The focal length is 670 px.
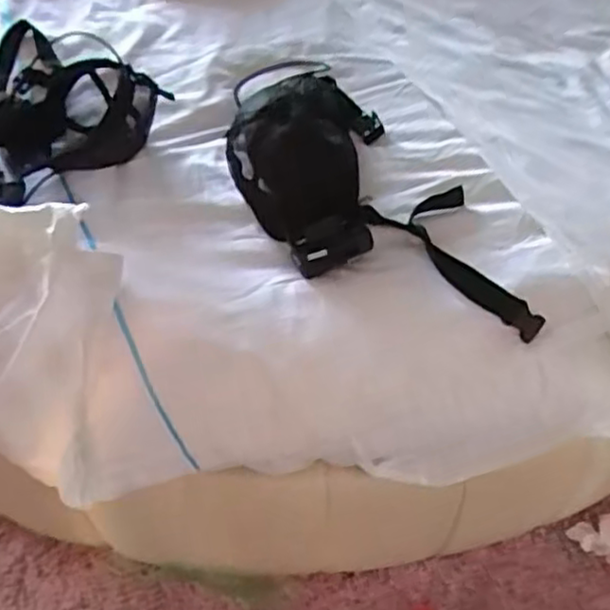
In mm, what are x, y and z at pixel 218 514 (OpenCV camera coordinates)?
(-123, 298, 967)

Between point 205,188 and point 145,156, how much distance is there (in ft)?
0.391

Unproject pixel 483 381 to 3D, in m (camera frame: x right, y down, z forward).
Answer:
(0.215, 0.092, 0.825)

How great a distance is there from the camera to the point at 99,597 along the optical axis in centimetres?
111.5

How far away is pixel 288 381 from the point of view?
0.789 m

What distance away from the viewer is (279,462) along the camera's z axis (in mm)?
861

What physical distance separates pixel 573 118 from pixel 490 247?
0.259 m

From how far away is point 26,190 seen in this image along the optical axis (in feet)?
3.037

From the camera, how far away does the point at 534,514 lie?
3.446 feet

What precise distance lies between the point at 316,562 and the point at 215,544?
0.163m

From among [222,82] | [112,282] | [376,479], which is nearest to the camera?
[112,282]

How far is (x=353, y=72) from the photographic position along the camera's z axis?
41.76 inches

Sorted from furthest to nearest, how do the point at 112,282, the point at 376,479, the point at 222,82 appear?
the point at 222,82
the point at 376,479
the point at 112,282

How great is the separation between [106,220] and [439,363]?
1.552 feet

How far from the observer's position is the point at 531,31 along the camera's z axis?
1.056 meters

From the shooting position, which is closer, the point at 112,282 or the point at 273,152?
the point at 112,282

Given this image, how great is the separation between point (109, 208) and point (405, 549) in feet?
2.265

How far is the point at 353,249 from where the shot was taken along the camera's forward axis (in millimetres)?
861

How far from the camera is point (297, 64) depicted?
105.8 centimetres

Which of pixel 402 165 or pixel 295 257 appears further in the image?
pixel 402 165

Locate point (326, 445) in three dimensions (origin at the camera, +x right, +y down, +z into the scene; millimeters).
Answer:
(26, 172, 834)

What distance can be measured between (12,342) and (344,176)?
1.621 feet
